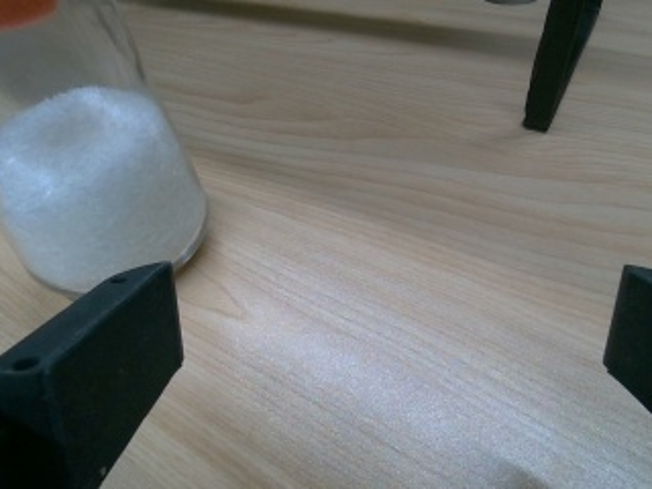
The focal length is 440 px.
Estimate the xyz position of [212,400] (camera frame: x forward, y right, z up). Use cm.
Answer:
(11.7, -2.9, -4.1)

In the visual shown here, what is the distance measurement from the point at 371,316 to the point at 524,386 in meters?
0.05

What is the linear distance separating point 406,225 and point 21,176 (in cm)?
11.6

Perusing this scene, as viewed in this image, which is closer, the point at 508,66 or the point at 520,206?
the point at 520,206

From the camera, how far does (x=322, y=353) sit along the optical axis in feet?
0.41

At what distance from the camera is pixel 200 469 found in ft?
0.34

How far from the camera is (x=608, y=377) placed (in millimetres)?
112

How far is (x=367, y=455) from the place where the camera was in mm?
104

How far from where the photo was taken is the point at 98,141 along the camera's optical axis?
0.12 m

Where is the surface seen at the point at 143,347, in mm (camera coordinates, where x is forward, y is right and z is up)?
(76, -30, -17)

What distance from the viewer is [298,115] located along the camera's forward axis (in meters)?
0.23

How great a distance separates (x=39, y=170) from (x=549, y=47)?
0.608 feet

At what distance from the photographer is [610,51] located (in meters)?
0.27

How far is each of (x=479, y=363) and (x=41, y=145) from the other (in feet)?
0.41

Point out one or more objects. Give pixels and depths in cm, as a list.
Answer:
- white jar [94,174]: 11.6 cm

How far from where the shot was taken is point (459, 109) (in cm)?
22.4

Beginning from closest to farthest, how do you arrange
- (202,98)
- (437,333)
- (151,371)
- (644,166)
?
(151,371), (437,333), (644,166), (202,98)

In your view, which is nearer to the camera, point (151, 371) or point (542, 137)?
point (151, 371)
